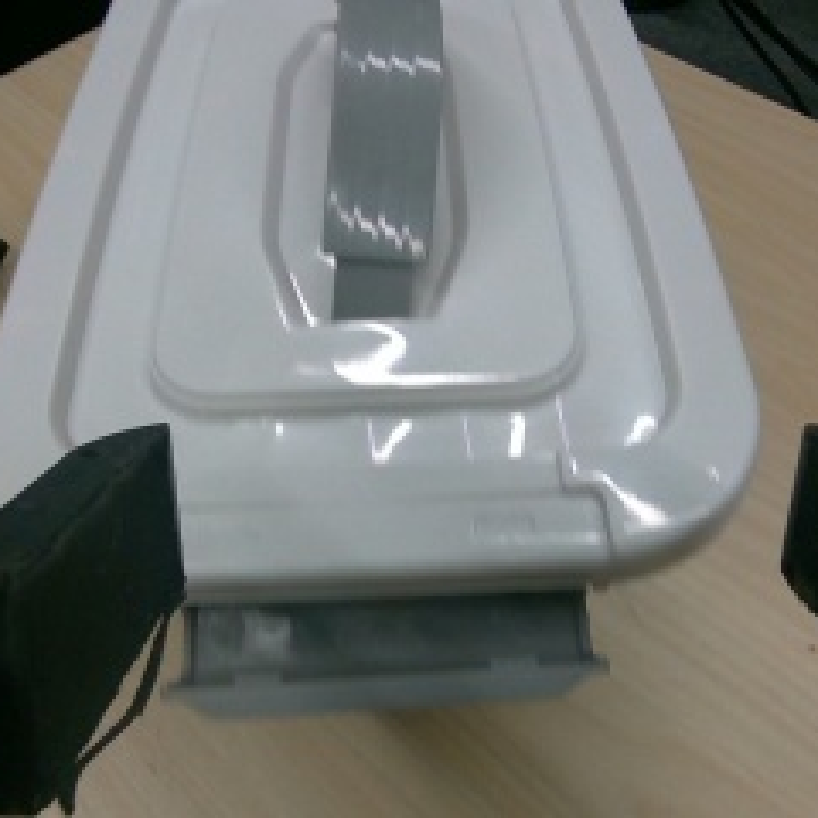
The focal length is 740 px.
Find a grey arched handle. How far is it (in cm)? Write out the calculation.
Pixel: (373, 230)
Edges: (328, 156), (433, 163)
Apparent size = sqrt((433 - 328)^2 + (163 - 156)^2) = 105 px
Real size ≈ 2.4 cm
Distance = focal length * real size / apparent size = 740 * 2.4 / 105 = 16.9 cm
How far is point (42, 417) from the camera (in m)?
0.152
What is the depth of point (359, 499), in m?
0.147
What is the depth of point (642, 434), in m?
0.156
